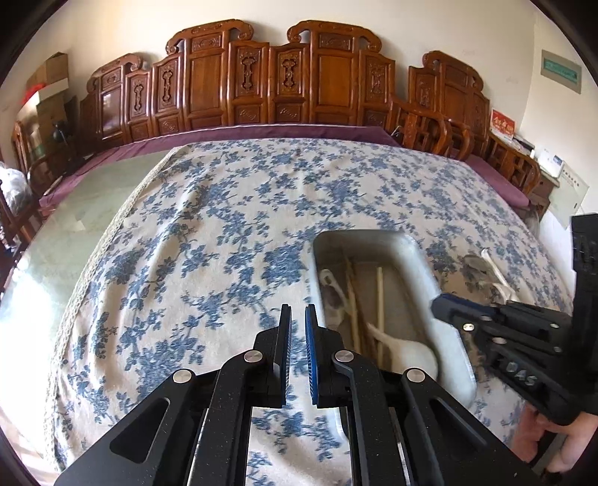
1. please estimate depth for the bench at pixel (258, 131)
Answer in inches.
38.1
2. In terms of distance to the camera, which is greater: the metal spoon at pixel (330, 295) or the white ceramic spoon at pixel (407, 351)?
metal spoon
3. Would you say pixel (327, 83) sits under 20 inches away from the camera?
nope
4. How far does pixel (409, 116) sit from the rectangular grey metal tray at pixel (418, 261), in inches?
39.2
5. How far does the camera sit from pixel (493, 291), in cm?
25.7
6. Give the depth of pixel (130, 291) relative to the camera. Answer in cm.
23.5
